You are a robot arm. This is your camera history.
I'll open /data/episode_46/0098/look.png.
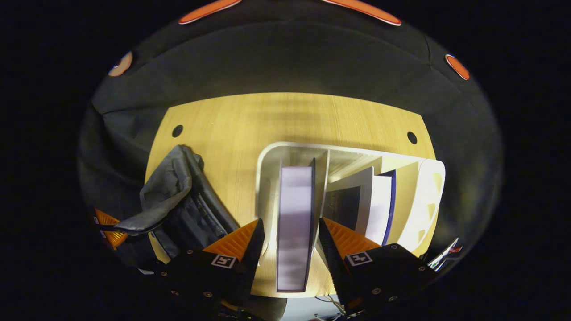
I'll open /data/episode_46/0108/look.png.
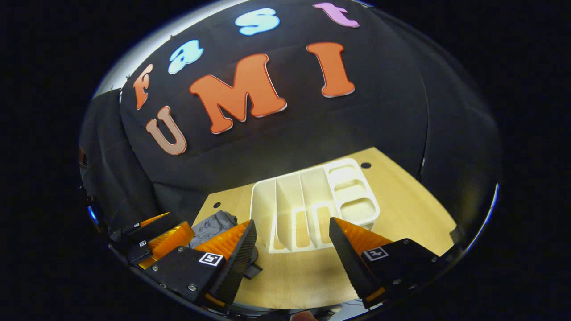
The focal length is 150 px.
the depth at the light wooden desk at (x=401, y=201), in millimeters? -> 345
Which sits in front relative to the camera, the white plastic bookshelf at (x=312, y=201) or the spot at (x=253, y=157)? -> white plastic bookshelf at (x=312, y=201)
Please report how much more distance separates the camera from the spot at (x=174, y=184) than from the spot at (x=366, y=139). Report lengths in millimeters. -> 180
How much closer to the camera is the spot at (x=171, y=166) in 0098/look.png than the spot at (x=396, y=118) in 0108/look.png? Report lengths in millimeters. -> 227
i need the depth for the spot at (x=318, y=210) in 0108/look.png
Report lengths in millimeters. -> 480
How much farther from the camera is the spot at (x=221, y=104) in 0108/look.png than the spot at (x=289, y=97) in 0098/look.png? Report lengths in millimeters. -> 90
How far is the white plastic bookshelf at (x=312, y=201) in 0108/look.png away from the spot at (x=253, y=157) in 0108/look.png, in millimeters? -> 370
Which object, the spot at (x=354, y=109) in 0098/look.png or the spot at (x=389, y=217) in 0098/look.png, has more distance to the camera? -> spot at (x=354, y=109) in 0098/look.png
